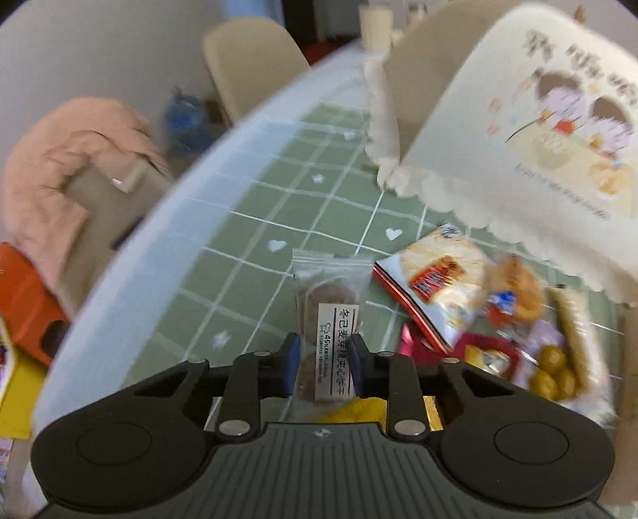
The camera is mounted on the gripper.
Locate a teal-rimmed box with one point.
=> Not visible
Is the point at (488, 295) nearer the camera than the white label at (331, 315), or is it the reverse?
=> white label at (331, 315)
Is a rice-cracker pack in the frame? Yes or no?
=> Yes
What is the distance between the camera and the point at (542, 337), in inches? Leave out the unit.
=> 7.8
